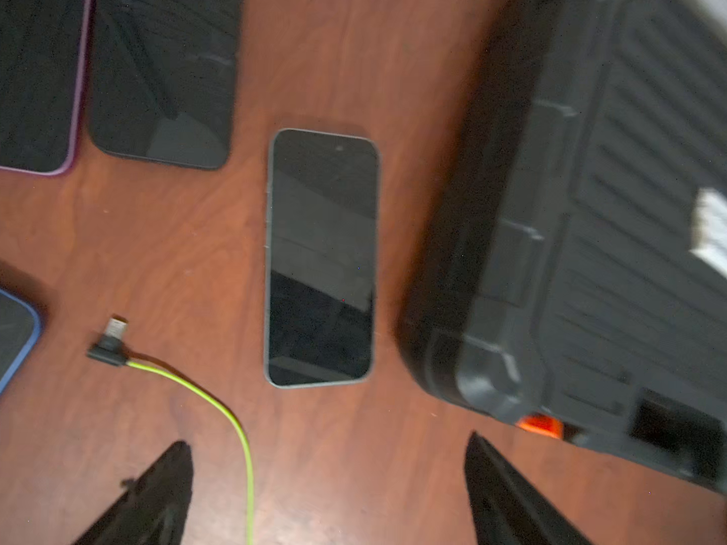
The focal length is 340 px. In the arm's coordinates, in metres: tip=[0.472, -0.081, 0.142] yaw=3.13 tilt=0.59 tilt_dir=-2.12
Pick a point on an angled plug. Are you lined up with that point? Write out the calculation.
Angled plug: pixel (111, 347)
Going straight down, the gripper lands at: (268, 351)
Gap right in the image ~ -0.084 m
Gap up in the image ~ 0.008 m
Image right, in the arm's axes = (cos(yaw), sin(yaw)) = (cos(3.13), sin(3.13)) = (-1.000, 0.012)
Image up, in the arm's axes = (-sin(yaw), cos(yaw)) = (-0.012, -1.000)
Move = gap right * image right + gap up * image up = -0.084 * (-1.000, 0.012) + 0.008 * (-0.012, -1.000) = (0.084, -0.009) m
New position = tip + move = (0.472, -0.081) + (0.084, -0.009) = (0.556, -0.090) m
Length of the move = sqrt(0.084**2 + (-0.009)**2) = 0.084 m
Lined up (within 0.02 m)? 0.084 >= 0.02, so no
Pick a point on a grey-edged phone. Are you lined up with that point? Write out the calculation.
Grey-edged phone: pixel (321, 260)
Going straight down, the gripper lands at: (268, 351)
Gap right in the image ~ 0.033 m
Gap up in the image ~ 0.052 m
Image right, in the arm's axes = (cos(yaw), sin(yaw)) = (cos(3.13), sin(3.13)) = (-1.000, 0.012)
Image up, in the arm's axes = (-sin(yaw), cos(yaw)) = (-0.012, -1.000)
Move = gap right * image right + gap up * image up = 0.033 * (-1.000, 0.012) + 0.052 * (-0.012, -1.000) = (-0.034, -0.052) m
New position = tip + move = (0.472, -0.081) + (-0.034, -0.052) = (0.438, -0.133) m
Length of the move = sqrt((-0.034)**2 + (-0.052)**2) = 0.062 m
Lined up (within 0.02 m)? 0.062 >= 0.02, so no
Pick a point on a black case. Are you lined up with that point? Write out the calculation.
Black case: pixel (638, 209)
Going straight down, the gripper lands at: (268, 351)
Gap right in the image ~ 0.210 m
Gap up in the image ~ 0.080 m
Image right, in the arm's axes = (cos(yaw), sin(yaw)) = (cos(3.13), sin(3.13)) = (-1.000, 0.012)
Image up, in the arm's axes = (-sin(yaw), cos(yaw)) = (-0.012, -1.000)
Move = gap right * image right + gap up * image up = 0.210 * (-1.000, 0.012) + 0.080 * (-0.012, -1.000) = (-0.211, -0.077) m
New position = tip + move = (0.472, -0.081) + (-0.211, -0.077) = (0.261, -0.158) m
Length of the move = sqrt((-0.211)**2 + (-0.077)**2) = 0.225 m
Lined up (within 0.02 m)? 0.225 >= 0.02, so no
